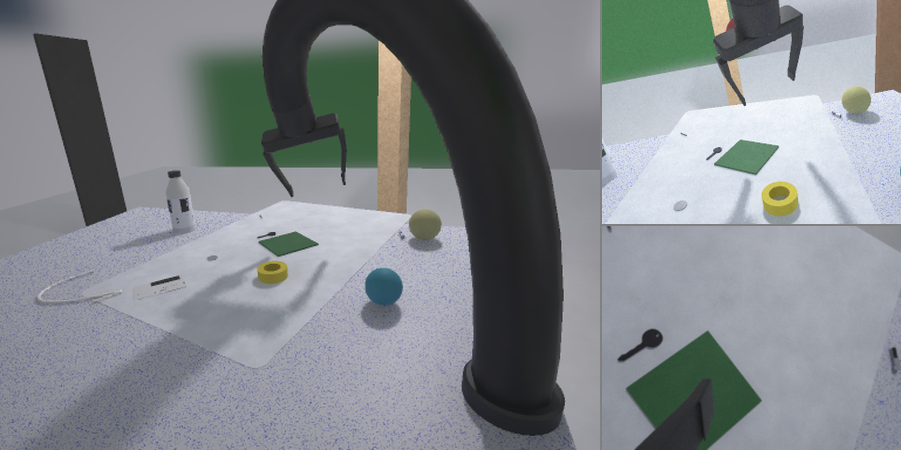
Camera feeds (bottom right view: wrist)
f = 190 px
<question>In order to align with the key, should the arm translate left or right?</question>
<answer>left</answer>
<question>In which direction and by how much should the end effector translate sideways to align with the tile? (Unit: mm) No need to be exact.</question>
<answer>105 millimetres to the left</answer>
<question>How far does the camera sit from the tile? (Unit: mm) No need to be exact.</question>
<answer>about 197 millimetres</answer>
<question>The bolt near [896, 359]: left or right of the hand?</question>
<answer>right</answer>
